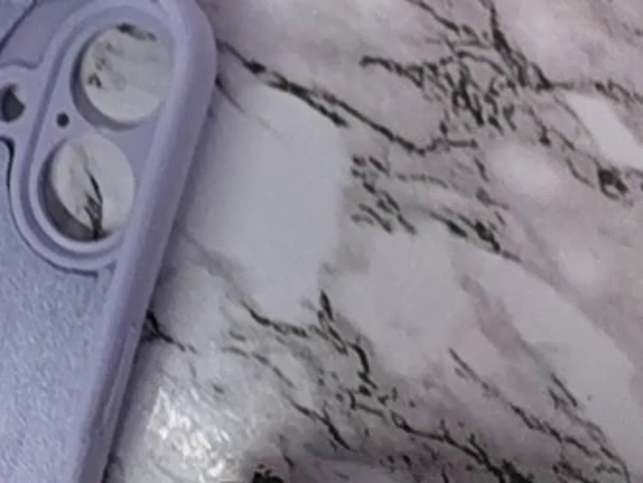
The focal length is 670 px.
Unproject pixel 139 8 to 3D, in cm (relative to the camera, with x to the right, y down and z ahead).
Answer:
(-2.7, -3.5, 9.3)

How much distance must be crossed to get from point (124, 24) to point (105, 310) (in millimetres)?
44

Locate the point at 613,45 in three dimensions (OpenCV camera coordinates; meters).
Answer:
(0.042, -0.026, 0.085)

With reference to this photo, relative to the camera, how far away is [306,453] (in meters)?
0.098

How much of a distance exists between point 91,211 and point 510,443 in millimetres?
72

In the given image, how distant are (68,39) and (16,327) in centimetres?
4.8

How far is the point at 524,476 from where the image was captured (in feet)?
0.307

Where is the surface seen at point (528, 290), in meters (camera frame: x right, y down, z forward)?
(0.029, 0.007, 0.091)

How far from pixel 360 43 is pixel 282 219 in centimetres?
2.7

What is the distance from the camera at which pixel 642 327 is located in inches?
3.50

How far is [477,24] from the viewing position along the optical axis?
3.44 inches

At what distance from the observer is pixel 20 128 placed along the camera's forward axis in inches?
3.87

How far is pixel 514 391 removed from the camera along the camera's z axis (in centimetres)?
9.2

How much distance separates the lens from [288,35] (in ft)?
0.299

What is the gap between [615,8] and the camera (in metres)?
0.084

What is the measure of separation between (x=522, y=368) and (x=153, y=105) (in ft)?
0.217

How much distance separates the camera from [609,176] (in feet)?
0.286
